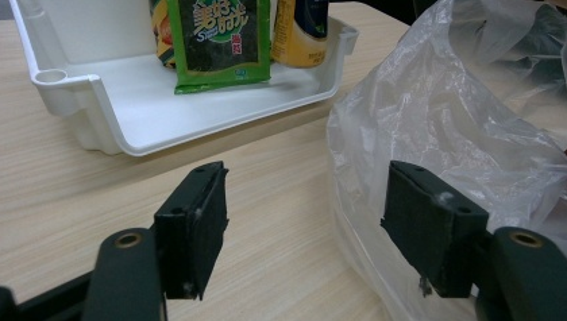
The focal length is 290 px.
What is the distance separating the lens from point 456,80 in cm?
15.5

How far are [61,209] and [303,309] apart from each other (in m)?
0.180

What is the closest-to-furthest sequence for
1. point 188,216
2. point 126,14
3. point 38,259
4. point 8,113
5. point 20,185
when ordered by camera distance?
point 188,216 → point 38,259 → point 20,185 → point 8,113 → point 126,14

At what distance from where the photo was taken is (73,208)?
0.680ft

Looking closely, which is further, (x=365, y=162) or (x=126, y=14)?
(x=126, y=14)

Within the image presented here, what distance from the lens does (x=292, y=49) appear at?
11.65 inches

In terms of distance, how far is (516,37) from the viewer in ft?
0.710

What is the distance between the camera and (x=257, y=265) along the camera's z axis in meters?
0.198

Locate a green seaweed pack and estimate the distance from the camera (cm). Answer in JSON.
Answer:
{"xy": [222, 39], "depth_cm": 30.8}

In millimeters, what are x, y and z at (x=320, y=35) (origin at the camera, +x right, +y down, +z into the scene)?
(37, -124, 291)

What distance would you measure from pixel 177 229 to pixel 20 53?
1.345 ft

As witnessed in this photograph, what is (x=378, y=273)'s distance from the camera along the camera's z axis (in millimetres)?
171

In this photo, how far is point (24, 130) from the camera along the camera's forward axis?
0.253 metres

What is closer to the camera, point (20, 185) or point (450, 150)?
point (450, 150)

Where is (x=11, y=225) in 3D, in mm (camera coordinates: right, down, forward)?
(-179, 43, 192)

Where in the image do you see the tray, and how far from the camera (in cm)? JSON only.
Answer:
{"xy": [84, 93], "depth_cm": 19.0}

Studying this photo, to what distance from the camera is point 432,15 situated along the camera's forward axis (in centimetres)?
16.5

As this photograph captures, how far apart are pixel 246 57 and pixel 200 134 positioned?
0.414 ft

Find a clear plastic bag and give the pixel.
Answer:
(458, 120)

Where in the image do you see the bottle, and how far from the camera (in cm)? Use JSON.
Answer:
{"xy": [301, 31], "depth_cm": 28.4}

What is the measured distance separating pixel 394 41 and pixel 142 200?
1.720 ft
